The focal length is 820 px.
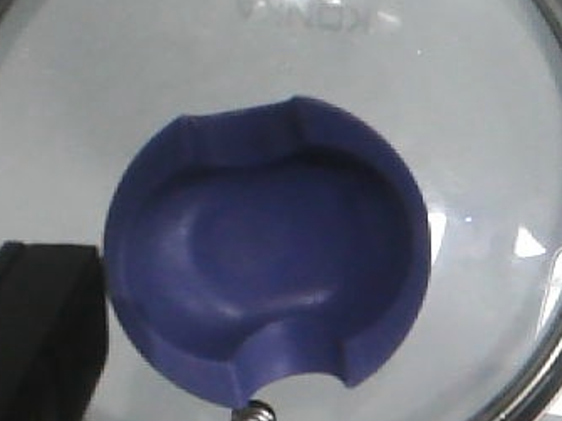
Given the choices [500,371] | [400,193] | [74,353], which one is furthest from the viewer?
[500,371]

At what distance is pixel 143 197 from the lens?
0.158m

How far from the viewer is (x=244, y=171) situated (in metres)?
0.159

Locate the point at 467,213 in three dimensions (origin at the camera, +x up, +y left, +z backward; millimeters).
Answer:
(-1, -49, -213)

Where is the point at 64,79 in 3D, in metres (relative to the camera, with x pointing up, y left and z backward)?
(0.033, 0.054, -0.211)

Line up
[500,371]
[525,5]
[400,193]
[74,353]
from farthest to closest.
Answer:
[500,371]
[525,5]
[400,193]
[74,353]

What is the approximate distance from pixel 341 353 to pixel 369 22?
0.286ft

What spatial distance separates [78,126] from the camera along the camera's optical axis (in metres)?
0.213

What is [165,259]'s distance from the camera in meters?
0.162

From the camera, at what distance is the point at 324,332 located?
162mm

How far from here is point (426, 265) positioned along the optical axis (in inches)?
6.19

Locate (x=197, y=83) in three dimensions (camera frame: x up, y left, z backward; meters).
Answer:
(0.032, 0.021, -0.209)

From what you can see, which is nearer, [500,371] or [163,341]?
[163,341]

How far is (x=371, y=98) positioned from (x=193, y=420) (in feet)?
0.319

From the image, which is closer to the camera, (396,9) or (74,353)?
(74,353)

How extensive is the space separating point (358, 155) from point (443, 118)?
63mm

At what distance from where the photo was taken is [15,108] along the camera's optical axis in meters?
0.213

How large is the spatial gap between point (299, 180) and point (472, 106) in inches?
2.73

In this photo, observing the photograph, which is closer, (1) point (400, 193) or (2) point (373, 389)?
(1) point (400, 193)

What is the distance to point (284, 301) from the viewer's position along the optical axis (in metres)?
0.163

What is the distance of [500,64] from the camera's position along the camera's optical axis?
0.204 m

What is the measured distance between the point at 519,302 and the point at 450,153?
0.044m
